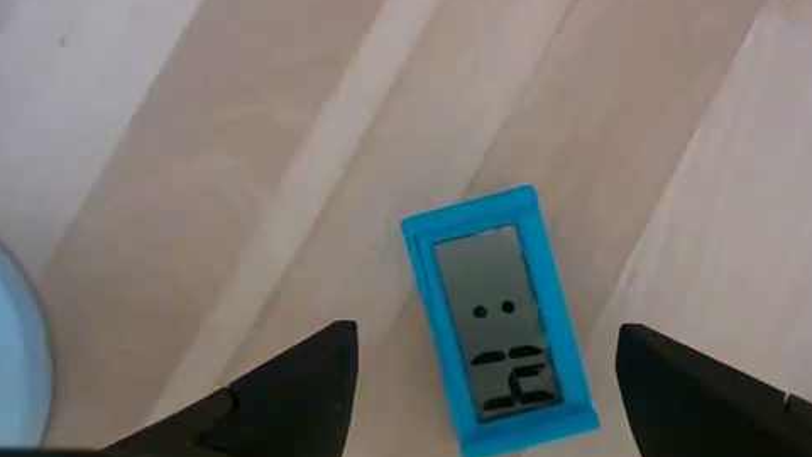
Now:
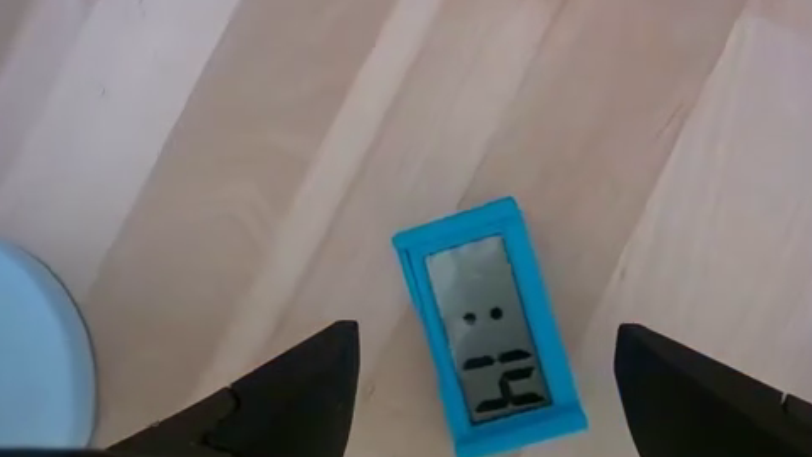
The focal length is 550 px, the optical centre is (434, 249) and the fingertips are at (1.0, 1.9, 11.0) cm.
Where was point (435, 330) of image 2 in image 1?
[443, 323]
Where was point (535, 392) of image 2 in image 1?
[545, 390]
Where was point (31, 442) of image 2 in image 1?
out of view
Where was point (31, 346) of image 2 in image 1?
out of view
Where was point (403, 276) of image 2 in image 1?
[410, 264]
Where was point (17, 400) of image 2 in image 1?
out of view
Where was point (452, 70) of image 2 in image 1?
[463, 48]
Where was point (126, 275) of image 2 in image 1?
[90, 254]
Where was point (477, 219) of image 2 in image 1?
[493, 206]
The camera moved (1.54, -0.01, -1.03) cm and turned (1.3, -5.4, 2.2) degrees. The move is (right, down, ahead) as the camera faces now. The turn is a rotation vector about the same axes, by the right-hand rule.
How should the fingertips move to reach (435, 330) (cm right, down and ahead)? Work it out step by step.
In image 1: (443, 323)
Lens distortion: small
Corrected for the turn = (443, 323) rotated by (-1.3, 5.4, -2.2) degrees = (498, 335)
Disparity in x = 498 - 435 = 63 px
Pixels from centre = 498 - 434 = 64 px
Depth = (focal length * move right - pixels from centre * move ahead) / disparity = (550 * 1.54 - 64 * (-1.03)) / 63 = (847 - (-65.92)) / 63 = 912.92 / 63 = 14.5 cm
Right of the camera = (x - centre x) * depth / focal length = (435 - 434) * 14.5 / 550 = 0.0 cm
Down from the camera = (y - centre y) * depth / focal length = (330 - 249) * 14.5 / 550 = 2.1 cm
Offset = (right, down, depth) - fingertips = (0.0, 2.1, 14.5) - (1.0, 1.9, 11.0) = (-1.0, 0.2, 3.5) cm
Between the fingers? no
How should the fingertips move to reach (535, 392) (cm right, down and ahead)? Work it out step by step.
In image 1: (545, 390)
Lens distortion: small
Corrected for the turn = (545, 390) rotated by (-1.3, 5.4, -2.2) degrees = (607, 402)
Disparity in x = 607 - 535 = 72 px
Pixels from centre = 607 - 434 = 173 px
Depth = (focal length * move right - pixels from centre * move ahead) / disparity = (550 * 1.54 - 173 * (-1.03)) / 72 = (847 - (-178.19)) / 72 = 1025.19 / 72 = 14.2 cm
Right of the camera = (x - centre x) * depth / focal length = (535 - 434) * 14.2 / 550 = 2.6 cm
Down from the camera = (y - centre y) * depth / focal length = (392 - 249) * 14.2 / 550 = 3.7 cm
Offset = (right, down, depth) - fingertips = (2.6, 3.7, 14.2) - (1.0, 1.9, 11.0) = (1.6, 1.8, 3.2) cm
Between the fingers? no
